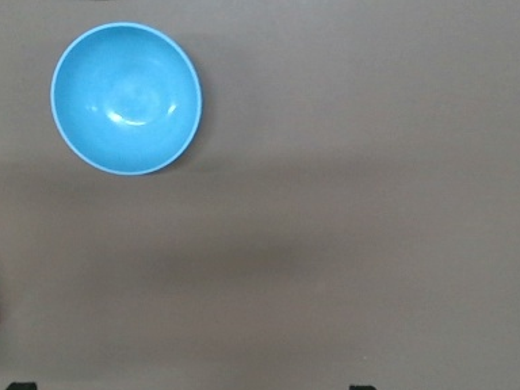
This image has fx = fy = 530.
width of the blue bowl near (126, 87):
13 cm
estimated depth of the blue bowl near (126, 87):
51 cm
